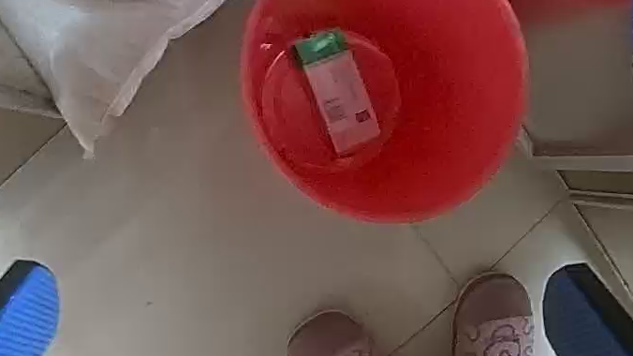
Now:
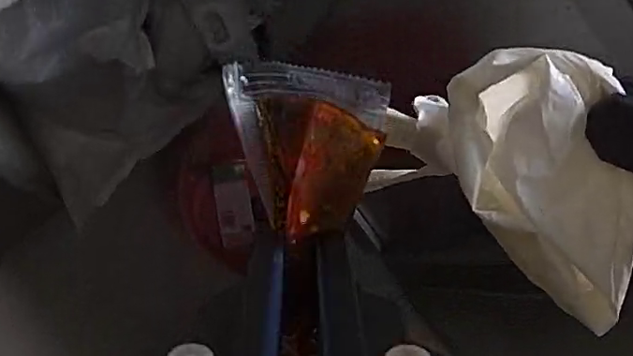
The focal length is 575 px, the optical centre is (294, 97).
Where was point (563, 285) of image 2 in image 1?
moved
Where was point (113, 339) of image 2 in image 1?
[159, 305]
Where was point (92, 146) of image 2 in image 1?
[97, 23]
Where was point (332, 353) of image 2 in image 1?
on the gripper
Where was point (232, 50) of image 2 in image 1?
out of view
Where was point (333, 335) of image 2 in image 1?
on the gripper
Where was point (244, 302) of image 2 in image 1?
on the gripper
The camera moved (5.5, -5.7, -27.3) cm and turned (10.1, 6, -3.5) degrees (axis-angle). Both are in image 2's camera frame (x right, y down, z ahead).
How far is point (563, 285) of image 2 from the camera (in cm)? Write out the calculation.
In image 1: it moved, so can't triangulate
Estimated depth ≈ 13.4 cm
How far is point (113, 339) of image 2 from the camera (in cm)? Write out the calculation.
In image 1: (159, 305)
Lens distortion: too large to triangulate
Estimated depth ≈ 78.9 cm
